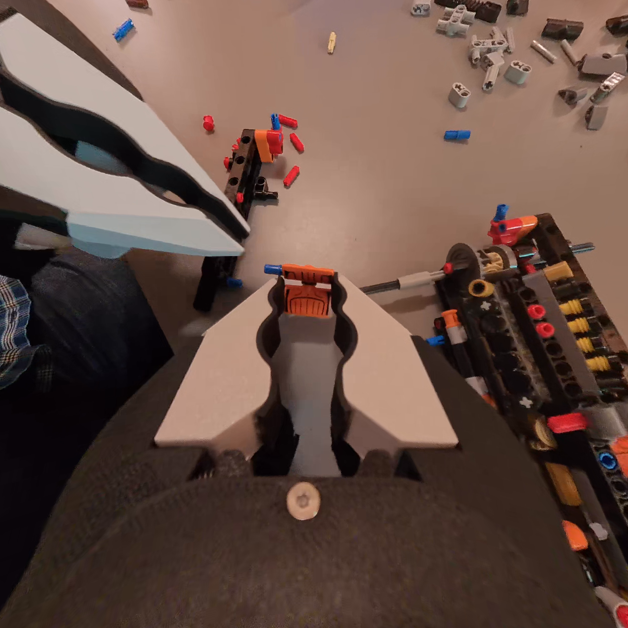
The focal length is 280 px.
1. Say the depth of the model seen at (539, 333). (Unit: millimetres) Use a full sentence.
The range from the camera to the model seen at (539, 333) is 119 millimetres.
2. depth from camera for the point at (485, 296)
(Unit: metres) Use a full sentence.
Seen from the camera, the point at (485, 296) lies at a depth of 0.125 metres.
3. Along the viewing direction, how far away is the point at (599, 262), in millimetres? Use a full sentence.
Relative to the camera, the point at (599, 262) sits at a depth of 161 millimetres.
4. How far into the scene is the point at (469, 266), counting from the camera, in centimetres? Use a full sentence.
From where the picture was taken, the point at (469, 266) is about 14.2 centimetres away.
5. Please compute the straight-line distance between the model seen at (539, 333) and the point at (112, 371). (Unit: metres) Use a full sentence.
The model seen at (539, 333) and the point at (112, 371) are 0.352 metres apart.
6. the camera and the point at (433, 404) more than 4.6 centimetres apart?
Yes.
